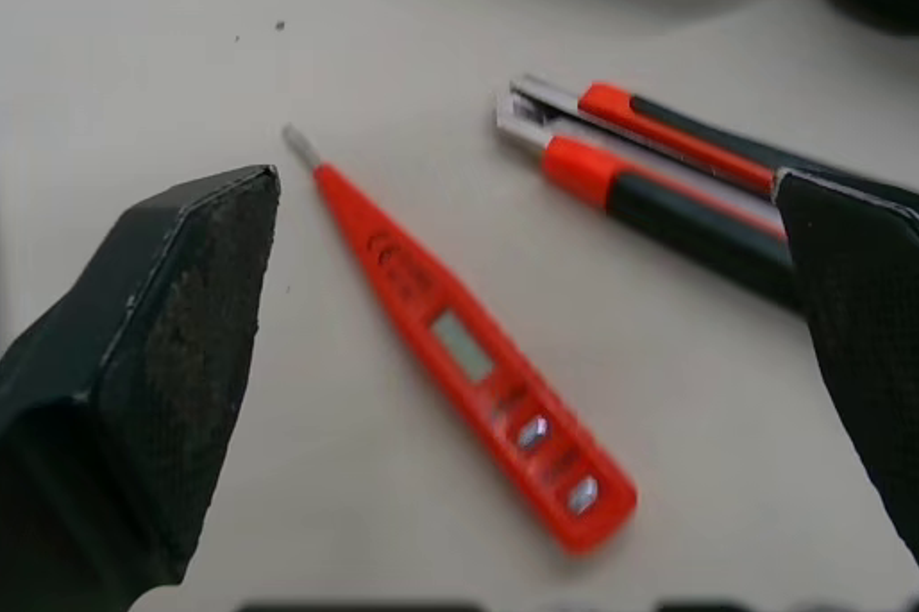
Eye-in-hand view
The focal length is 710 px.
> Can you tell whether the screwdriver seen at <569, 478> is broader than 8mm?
yes
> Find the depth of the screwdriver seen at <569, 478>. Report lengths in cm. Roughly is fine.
approx. 15cm
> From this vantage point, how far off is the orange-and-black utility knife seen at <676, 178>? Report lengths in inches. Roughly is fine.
approx. 7in
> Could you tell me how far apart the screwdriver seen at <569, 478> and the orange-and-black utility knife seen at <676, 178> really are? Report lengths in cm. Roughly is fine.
approx. 8cm
